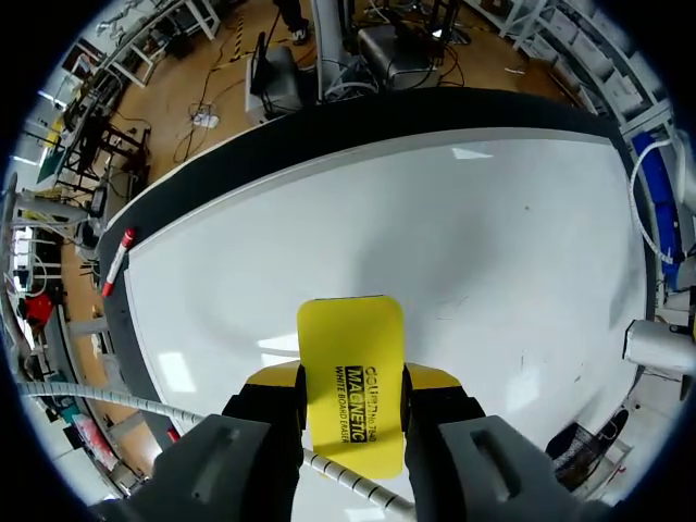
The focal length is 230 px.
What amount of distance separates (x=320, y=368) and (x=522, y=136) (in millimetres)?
297

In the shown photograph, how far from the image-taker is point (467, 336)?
0.586ft

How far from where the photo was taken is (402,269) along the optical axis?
183mm

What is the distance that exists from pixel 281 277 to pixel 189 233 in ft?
0.39

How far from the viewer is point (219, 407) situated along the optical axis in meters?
0.19

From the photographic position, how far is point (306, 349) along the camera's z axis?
0.305 ft

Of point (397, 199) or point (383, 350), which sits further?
point (397, 199)

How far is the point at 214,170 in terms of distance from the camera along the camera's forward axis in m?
0.20

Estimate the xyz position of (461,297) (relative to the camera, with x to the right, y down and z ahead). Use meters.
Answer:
(0.092, 0.027, 0.180)

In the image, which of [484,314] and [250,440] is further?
[484,314]

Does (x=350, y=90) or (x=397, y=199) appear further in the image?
(x=350, y=90)

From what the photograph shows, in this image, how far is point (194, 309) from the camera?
0.19m

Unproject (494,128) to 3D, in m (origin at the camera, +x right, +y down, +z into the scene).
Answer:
(0.152, -0.148, 0.180)

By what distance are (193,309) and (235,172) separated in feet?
0.48

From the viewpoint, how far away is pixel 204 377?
190 mm

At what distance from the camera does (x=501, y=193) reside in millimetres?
179

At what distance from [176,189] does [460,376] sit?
1.190 feet

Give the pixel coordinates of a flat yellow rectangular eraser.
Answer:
[350,338]
